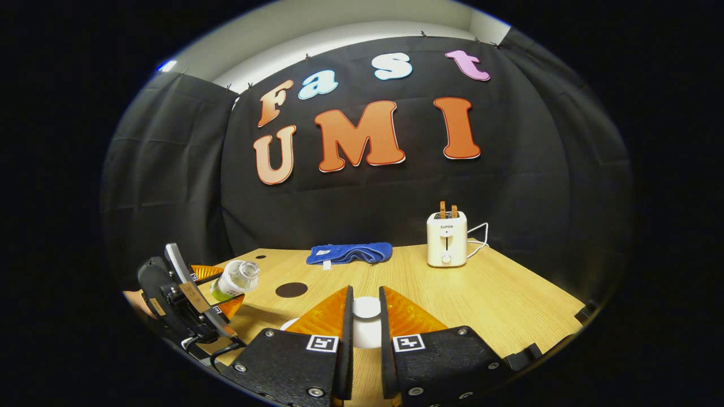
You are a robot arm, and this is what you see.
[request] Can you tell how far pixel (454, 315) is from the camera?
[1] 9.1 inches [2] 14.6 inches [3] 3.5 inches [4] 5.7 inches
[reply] [1] 9.1 inches
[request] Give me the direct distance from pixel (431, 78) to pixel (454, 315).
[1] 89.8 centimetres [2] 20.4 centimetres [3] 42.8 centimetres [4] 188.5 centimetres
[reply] [1] 89.8 centimetres
